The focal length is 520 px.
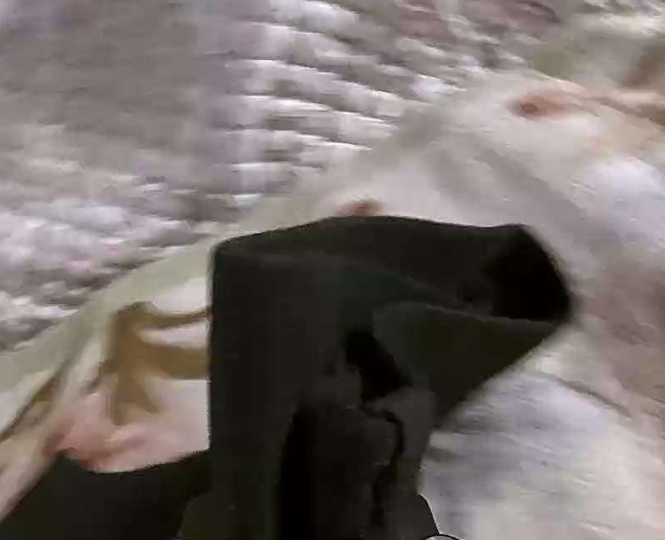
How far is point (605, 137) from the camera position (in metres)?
0.302

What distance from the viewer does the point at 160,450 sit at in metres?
0.284

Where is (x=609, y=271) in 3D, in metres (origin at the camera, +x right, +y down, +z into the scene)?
(0.137, -0.002, 0.230)

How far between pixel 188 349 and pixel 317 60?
0.293 metres

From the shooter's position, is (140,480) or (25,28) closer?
(140,480)

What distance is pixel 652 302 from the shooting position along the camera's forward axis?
0.202m

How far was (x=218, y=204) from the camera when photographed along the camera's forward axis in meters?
0.504

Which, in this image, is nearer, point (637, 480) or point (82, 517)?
point (637, 480)

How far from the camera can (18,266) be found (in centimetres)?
49.6

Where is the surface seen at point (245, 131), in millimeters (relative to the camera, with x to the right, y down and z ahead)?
(-80, -131, 468)

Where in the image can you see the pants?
(306, 431)

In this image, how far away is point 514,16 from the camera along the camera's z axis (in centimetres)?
46.6

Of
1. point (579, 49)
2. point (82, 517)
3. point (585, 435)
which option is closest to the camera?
point (585, 435)

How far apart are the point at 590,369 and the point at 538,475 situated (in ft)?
0.183

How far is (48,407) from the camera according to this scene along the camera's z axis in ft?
1.241

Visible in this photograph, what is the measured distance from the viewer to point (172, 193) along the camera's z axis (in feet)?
1.619

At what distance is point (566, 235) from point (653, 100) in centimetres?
16.0

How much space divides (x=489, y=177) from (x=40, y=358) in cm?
45.2
